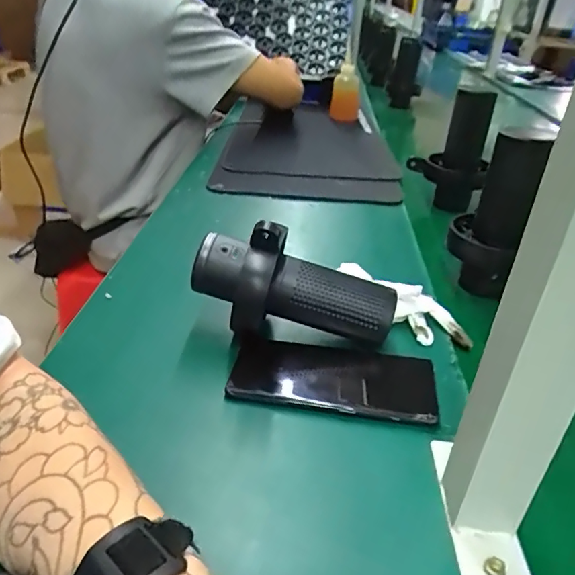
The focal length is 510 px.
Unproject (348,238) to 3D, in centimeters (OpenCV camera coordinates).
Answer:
(8.5, -6.8, 70.2)

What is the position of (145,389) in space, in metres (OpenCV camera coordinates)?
(-0.116, 0.084, 0.416)

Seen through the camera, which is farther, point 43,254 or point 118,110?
point 43,254

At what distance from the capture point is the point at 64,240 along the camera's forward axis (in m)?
1.013

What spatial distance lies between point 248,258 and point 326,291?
71 mm

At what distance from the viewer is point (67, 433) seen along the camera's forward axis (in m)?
0.272

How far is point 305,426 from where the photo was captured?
0.377 meters

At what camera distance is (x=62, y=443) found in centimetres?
26.7

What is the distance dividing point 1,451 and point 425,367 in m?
0.307

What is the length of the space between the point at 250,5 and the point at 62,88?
1.907ft

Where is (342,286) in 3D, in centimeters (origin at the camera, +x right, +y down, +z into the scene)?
(4.7, -0.1, 43.1)

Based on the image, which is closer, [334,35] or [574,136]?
[574,136]

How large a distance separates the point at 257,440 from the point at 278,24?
3.606 ft

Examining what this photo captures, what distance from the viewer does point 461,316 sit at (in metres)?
0.492

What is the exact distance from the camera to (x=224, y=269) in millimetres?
417

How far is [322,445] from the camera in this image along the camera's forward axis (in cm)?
37.6

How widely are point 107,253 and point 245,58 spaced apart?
44.9cm

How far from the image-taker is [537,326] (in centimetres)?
23.2

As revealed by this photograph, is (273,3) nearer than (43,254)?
No

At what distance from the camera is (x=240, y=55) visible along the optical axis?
0.815 m

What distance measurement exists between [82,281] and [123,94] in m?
0.429

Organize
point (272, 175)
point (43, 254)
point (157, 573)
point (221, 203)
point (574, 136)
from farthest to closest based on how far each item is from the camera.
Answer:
point (43, 254) > point (272, 175) > point (221, 203) > point (574, 136) > point (157, 573)

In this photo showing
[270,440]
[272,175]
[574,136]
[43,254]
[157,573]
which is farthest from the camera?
[43,254]
